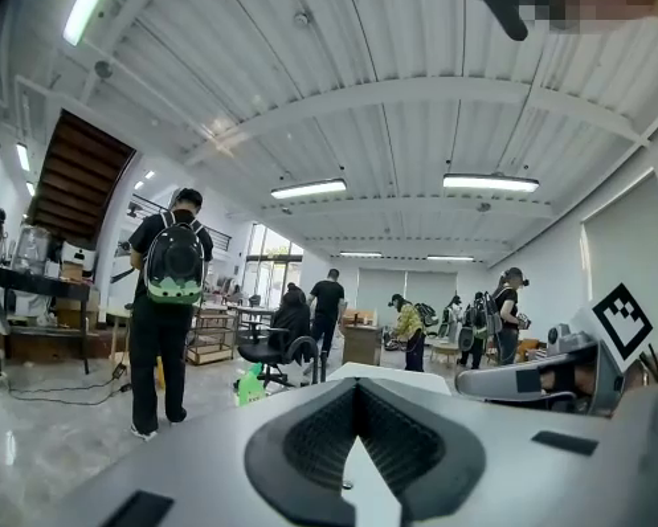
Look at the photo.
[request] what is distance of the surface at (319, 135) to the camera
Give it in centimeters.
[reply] about 220.2 centimeters
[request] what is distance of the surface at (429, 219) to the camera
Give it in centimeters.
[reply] about 357.7 centimeters
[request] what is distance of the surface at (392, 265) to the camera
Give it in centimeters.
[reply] about 493.3 centimeters
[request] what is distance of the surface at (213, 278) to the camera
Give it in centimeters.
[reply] about 506.8 centimeters
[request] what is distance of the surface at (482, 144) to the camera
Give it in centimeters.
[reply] about 170.7 centimeters
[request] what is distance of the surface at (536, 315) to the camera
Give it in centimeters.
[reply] about 255.8 centimeters
